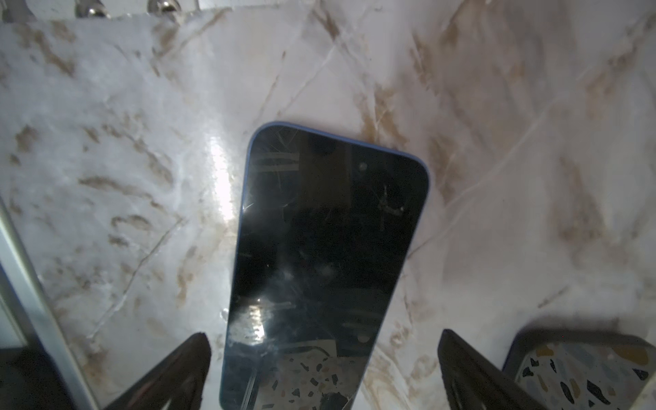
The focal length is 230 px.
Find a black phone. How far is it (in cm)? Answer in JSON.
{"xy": [333, 200], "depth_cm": 9.3}
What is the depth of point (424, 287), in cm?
11.4
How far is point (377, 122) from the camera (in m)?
0.092
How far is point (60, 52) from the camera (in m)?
0.084
